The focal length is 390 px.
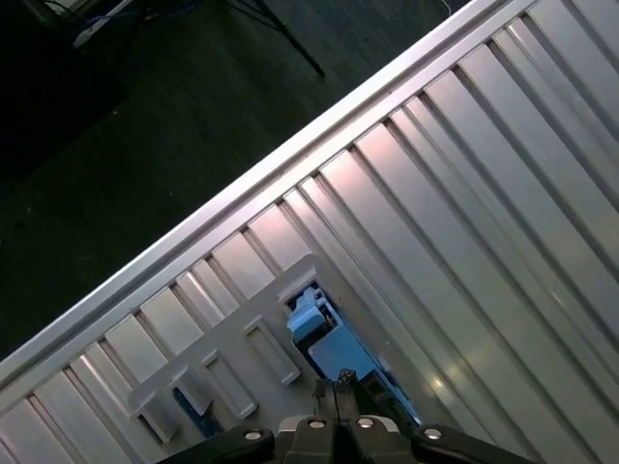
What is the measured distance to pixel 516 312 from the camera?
338 mm

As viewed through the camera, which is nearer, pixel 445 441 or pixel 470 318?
pixel 445 441

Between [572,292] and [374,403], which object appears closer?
[374,403]

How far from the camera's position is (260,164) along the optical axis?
339 millimetres

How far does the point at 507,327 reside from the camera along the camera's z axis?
0.338 m

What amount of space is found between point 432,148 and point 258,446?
0.303m

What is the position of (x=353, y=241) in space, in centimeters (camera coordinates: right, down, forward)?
(4.0, 0.3, 33.9)

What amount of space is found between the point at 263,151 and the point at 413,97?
84.5cm

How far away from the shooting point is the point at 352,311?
0.333 metres

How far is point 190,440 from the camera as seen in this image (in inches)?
12.85

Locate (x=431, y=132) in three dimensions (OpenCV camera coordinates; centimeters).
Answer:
(11.0, -9.3, 34.2)

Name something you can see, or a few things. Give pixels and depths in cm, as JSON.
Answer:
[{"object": "disk", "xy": [334, 353], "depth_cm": 17.9}]

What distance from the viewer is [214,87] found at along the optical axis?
115.9cm

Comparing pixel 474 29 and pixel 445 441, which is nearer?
pixel 445 441

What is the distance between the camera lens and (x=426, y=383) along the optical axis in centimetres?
33.6

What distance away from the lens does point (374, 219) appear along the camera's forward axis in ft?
1.114

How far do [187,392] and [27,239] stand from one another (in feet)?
3.677

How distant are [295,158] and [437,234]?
0.143m
